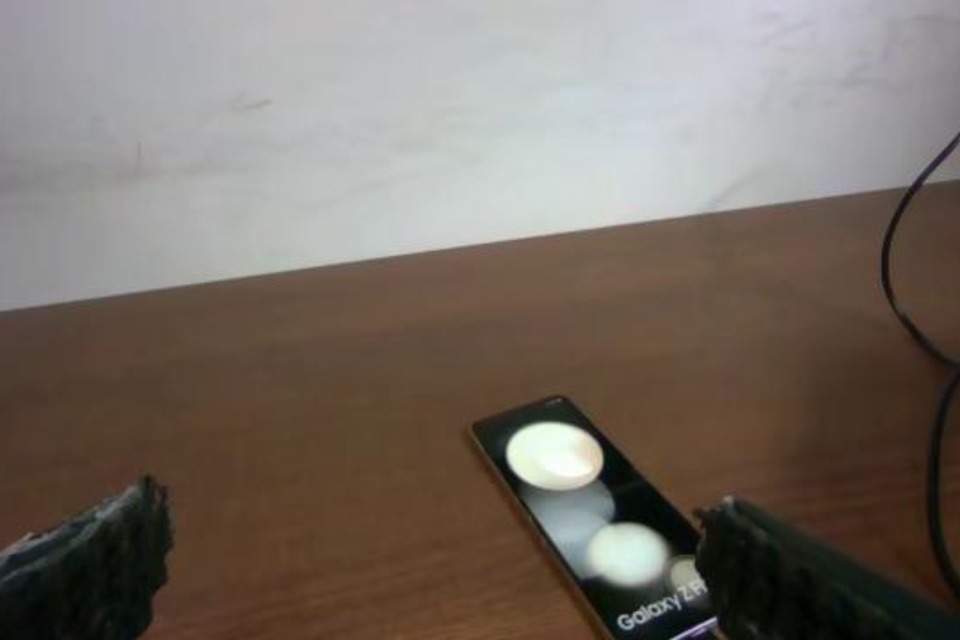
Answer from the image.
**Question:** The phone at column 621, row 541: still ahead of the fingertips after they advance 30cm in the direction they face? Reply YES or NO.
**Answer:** NO.

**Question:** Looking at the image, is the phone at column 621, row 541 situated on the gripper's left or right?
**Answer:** Right.

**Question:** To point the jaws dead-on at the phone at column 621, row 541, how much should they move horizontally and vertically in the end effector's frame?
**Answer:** 8.7cm to the right / 15.1cm down.

